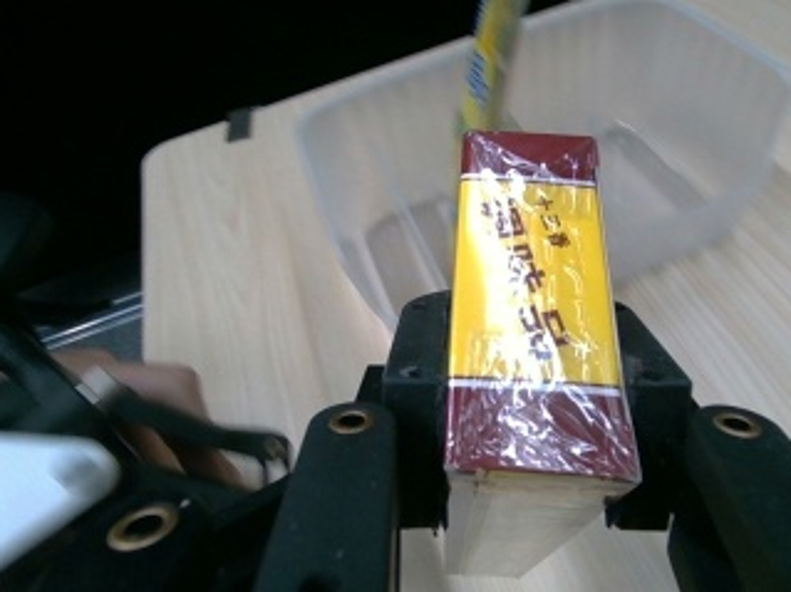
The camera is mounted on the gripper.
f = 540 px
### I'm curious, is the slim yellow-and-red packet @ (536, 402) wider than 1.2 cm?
yes

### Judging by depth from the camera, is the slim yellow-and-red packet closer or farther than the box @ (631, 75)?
closer

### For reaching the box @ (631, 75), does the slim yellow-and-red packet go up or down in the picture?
up

